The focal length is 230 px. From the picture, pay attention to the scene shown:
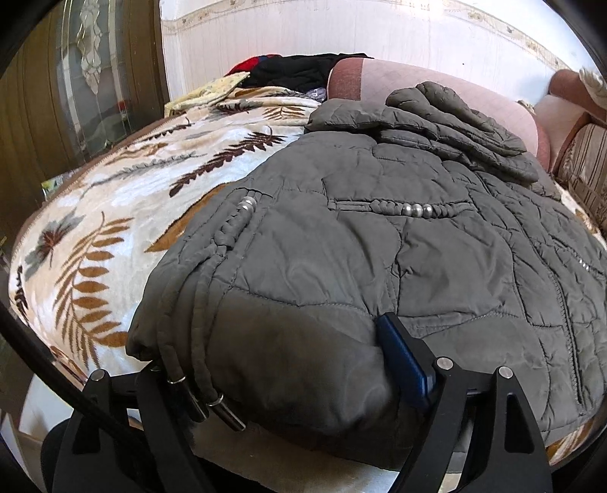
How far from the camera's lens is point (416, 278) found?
0.380 feet

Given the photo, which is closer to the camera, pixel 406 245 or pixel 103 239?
pixel 406 245

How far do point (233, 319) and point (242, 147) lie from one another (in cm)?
29.0

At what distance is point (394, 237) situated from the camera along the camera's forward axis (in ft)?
0.458

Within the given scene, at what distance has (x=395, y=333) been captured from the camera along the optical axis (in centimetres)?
8.9

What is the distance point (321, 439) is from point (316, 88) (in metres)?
0.823

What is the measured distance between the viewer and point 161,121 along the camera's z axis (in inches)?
22.58

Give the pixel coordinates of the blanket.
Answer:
(99, 228)

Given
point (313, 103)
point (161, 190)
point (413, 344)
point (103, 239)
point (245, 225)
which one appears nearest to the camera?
point (413, 344)

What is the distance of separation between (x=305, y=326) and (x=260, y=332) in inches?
0.71

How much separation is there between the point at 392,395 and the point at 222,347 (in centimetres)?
6.9

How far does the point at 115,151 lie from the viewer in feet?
1.407

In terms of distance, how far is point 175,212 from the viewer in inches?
7.76

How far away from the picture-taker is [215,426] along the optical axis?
0.290 ft

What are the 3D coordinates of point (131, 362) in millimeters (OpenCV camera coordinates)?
(-108, 69, 106)

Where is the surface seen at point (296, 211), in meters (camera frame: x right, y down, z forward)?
(-0.004, -0.027, 0.149)

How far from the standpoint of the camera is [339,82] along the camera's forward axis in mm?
559

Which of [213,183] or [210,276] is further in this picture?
[213,183]

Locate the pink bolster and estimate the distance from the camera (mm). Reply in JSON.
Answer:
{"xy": [398, 76], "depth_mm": 487}
